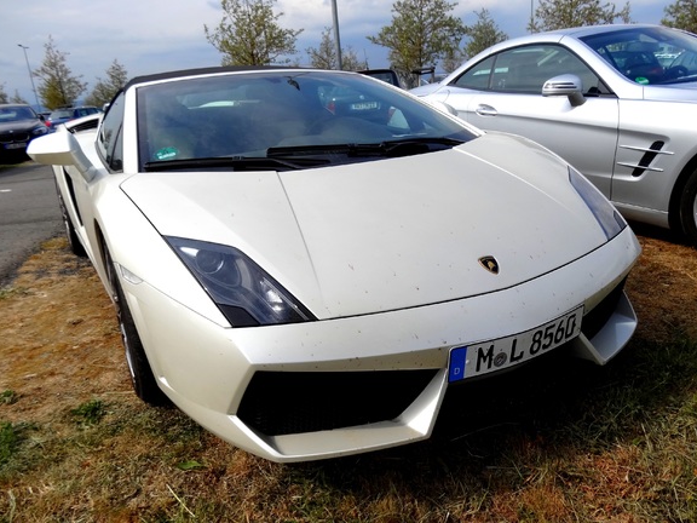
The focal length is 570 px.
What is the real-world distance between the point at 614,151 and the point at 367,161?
1.89m

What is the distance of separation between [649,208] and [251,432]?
2.69 metres

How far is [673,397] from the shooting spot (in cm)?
181

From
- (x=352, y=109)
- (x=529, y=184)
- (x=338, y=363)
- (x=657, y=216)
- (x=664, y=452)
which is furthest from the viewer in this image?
(x=657, y=216)

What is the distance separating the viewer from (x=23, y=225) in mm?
5373

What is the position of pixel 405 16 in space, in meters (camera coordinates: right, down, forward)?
(2.25, -9.59, 22.10)

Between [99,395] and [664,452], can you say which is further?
[99,395]

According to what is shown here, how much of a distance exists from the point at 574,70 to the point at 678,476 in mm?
2835

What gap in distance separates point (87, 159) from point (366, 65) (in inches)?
1125

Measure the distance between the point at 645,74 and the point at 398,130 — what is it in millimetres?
1925

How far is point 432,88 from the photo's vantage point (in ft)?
15.7

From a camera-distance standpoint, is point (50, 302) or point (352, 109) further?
point (50, 302)

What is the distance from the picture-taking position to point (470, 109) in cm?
425

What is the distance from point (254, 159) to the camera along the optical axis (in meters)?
1.99

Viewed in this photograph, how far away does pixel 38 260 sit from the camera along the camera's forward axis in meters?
4.07

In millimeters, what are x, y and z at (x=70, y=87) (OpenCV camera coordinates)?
(-16160, -10112, 33257)

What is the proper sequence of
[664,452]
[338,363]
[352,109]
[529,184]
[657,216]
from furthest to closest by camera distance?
[657,216] → [352,109] → [529,184] → [664,452] → [338,363]

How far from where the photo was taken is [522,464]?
161 cm

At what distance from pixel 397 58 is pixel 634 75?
69.9ft

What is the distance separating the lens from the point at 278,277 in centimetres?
144

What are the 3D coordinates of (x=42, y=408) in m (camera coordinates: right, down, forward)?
(-1.12, 0.54, 2.10)

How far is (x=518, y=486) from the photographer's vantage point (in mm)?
1538
